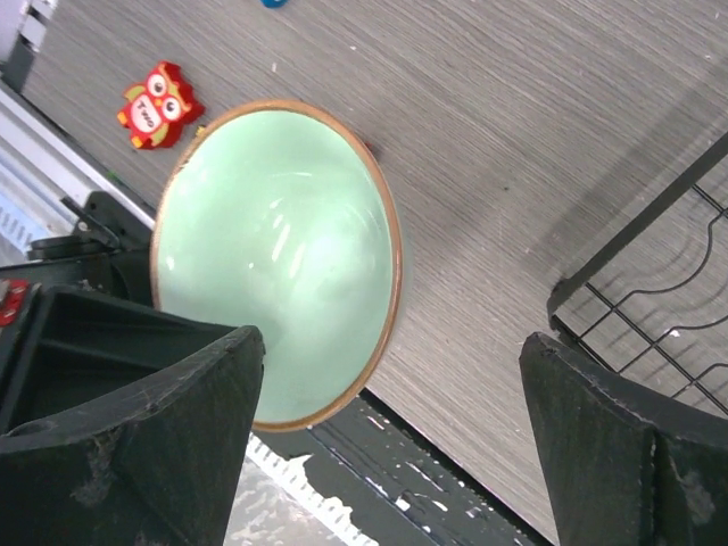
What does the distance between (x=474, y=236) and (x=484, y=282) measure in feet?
0.120

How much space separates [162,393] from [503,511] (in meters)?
0.385

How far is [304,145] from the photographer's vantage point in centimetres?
19.2

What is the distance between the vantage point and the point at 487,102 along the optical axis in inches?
13.86

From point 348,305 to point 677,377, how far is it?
0.883ft

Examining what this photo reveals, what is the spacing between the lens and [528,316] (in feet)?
1.199

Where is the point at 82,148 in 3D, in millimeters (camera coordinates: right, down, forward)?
(-271, -121, 495)

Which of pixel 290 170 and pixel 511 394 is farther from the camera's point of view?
pixel 511 394

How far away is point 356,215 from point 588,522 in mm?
138

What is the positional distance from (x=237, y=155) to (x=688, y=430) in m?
0.181

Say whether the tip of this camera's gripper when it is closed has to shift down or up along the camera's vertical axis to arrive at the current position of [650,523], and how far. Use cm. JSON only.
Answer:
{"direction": "down", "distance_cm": 1.8}

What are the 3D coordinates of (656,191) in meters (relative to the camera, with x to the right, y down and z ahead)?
(0.201, -0.056, 0.322)

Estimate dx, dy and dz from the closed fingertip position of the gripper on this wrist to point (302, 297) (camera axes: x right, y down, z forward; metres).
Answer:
(-0.035, -0.009, 0.069)

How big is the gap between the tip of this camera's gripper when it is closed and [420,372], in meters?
0.264

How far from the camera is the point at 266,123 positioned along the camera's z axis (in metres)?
0.190

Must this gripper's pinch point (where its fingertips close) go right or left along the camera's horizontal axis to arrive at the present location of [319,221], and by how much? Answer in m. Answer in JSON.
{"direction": "left", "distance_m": 0.027}

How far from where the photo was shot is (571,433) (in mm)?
103

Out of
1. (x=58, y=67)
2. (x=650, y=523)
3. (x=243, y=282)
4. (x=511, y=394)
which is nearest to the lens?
(x=650, y=523)

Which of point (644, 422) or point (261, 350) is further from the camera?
point (261, 350)

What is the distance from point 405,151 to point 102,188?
296 mm

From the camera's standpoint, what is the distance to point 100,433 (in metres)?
0.072

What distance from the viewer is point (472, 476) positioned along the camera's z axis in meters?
0.401

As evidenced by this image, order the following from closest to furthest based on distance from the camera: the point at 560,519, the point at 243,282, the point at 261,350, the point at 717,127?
the point at 560,519 → the point at 261,350 → the point at 243,282 → the point at 717,127

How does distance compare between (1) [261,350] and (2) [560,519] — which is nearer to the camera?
(2) [560,519]

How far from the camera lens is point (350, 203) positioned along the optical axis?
0.200m

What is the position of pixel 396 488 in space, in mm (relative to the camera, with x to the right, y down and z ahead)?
(29, 188, 426)

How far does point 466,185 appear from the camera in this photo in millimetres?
366
